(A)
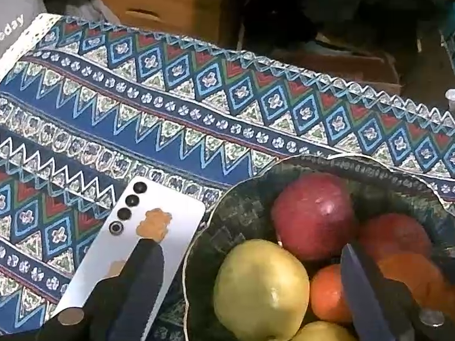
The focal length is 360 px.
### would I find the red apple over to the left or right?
Right

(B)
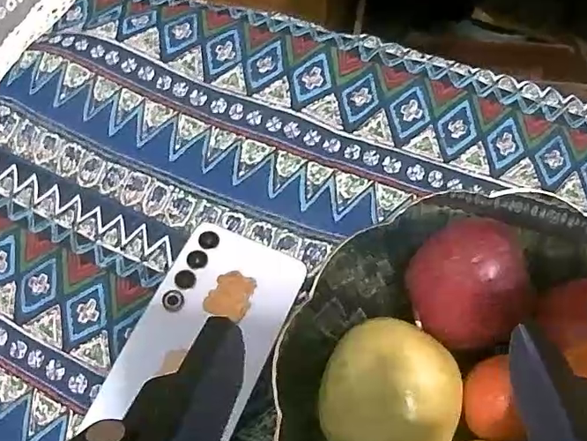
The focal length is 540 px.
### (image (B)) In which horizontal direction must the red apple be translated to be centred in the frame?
Left

